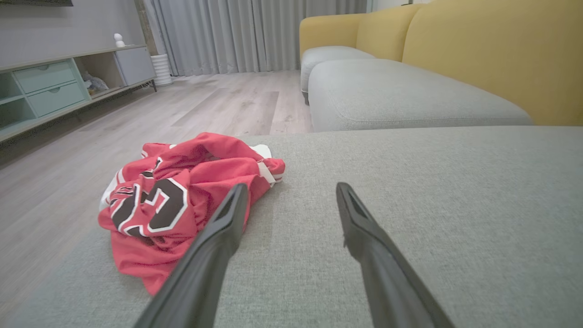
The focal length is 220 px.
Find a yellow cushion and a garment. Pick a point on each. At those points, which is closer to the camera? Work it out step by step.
Yellow cushion: at (503, 44), depth ≈ 71.0 cm
Garment: at (166, 190), depth ≈ 18.6 cm
Compare the depths: 18.6 < 71.0
Answer: garment
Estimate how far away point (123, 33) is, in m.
2.491
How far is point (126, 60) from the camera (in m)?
2.097
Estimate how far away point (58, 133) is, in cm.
161.6
